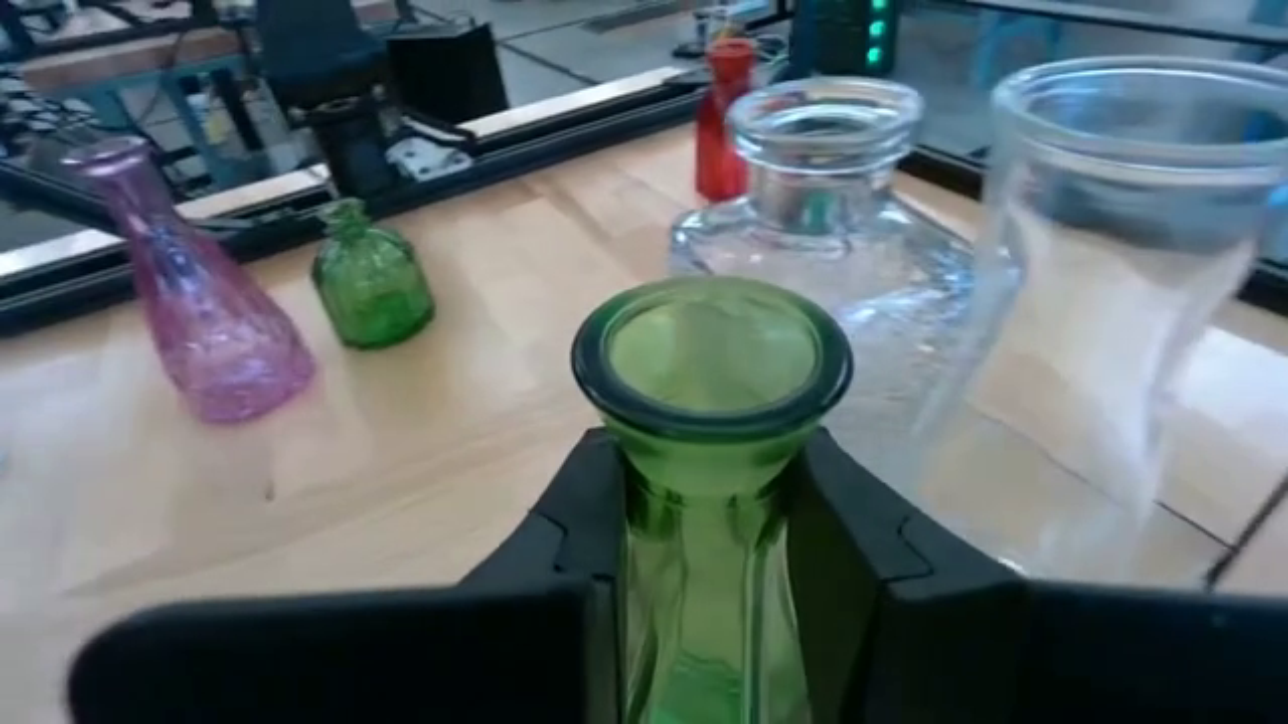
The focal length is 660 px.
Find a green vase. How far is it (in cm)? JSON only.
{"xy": [369, 278], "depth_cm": 38.6}
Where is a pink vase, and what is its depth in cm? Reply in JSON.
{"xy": [234, 352], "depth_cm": 34.8}
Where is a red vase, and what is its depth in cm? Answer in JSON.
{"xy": [731, 53], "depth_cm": 45.3}
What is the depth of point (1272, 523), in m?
0.238
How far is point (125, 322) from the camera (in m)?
0.470
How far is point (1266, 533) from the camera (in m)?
0.235
